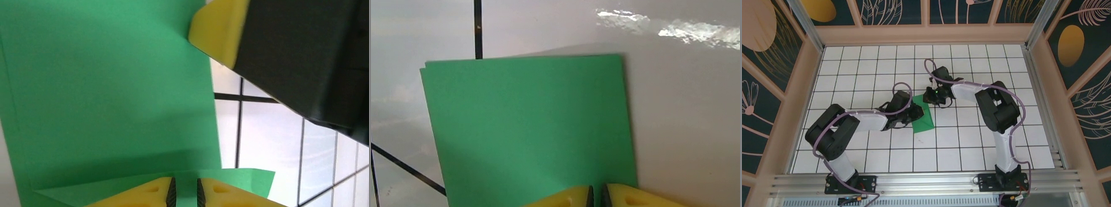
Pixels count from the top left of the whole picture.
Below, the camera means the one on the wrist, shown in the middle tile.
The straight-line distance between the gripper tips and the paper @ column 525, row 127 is 0.033 metres.
